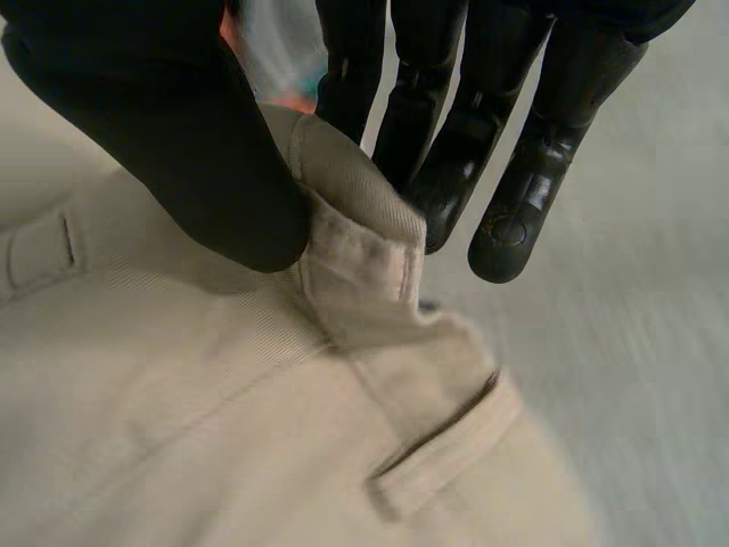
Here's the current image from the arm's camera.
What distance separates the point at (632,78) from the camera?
Around 64.8 centimetres

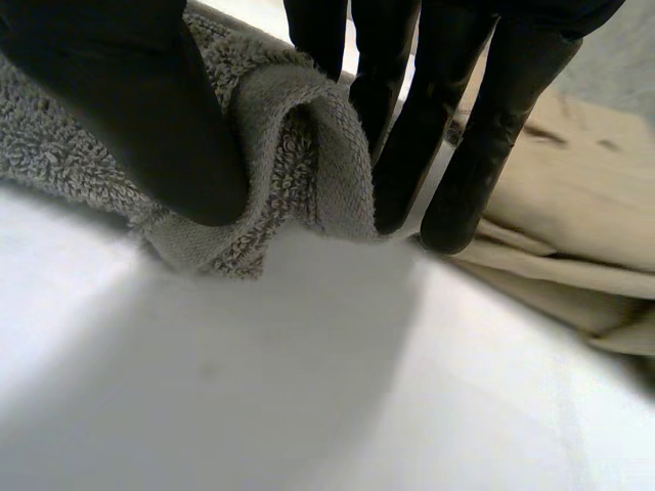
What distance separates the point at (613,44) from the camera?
Around 51.6 centimetres

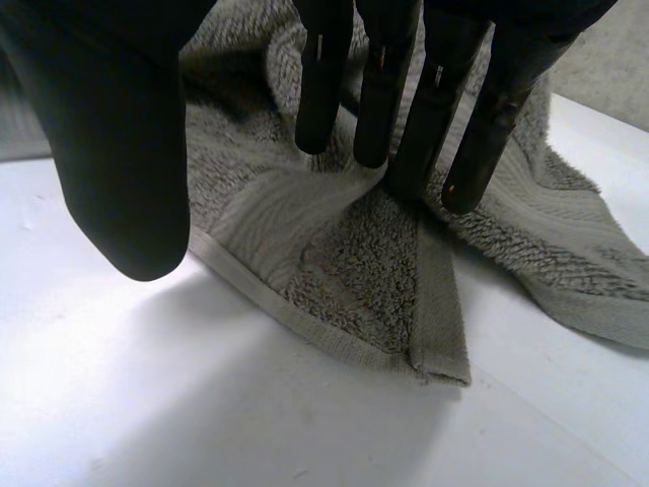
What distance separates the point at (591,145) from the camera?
Around 38.5 centimetres

